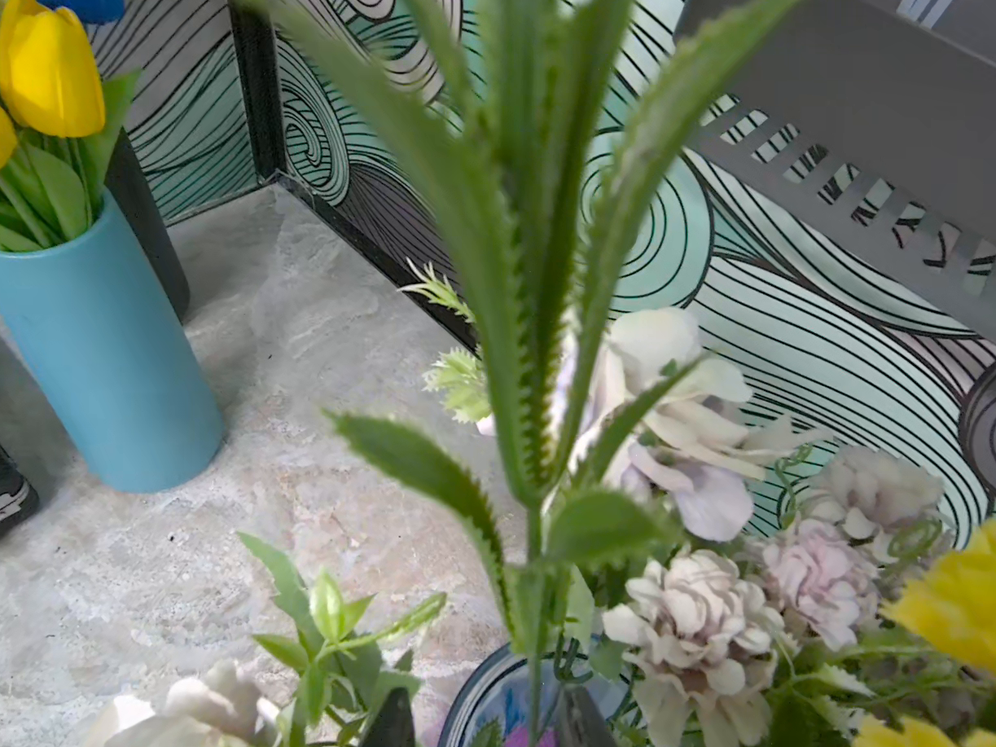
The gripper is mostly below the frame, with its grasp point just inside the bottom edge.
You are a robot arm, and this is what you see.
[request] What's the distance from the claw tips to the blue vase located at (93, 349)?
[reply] 13 inches.
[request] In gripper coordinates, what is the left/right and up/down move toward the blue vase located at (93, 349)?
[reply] Left by 9 inches and down by 1 inch.
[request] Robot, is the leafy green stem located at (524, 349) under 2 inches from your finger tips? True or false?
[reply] False.
